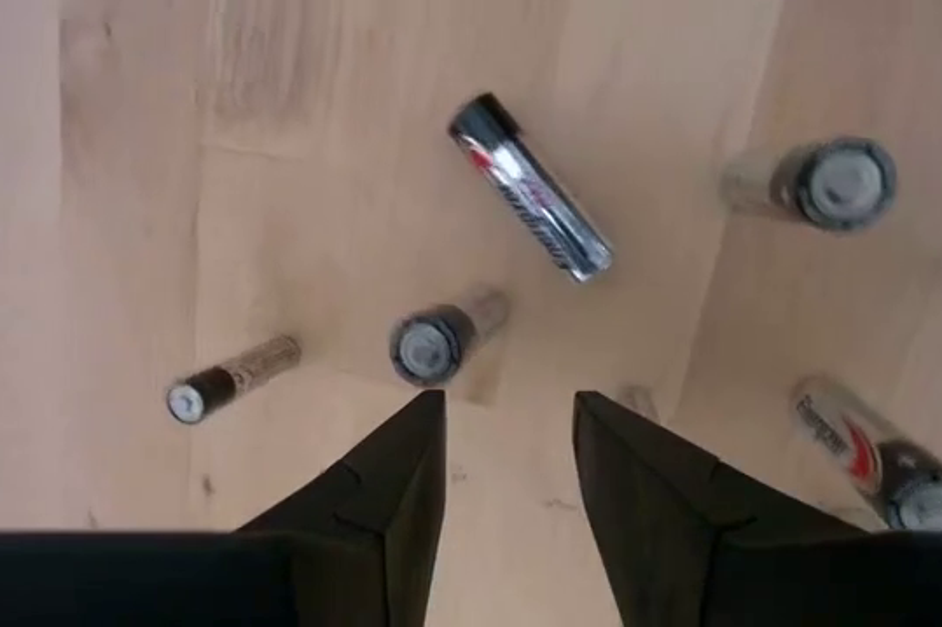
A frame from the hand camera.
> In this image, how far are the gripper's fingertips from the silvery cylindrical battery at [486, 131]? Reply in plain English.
6.4cm in a straight line.
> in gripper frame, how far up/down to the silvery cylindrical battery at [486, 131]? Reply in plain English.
It's 5.1cm up.
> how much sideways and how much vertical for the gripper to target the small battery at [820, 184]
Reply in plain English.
Translate 4.3cm right and 4.5cm up.
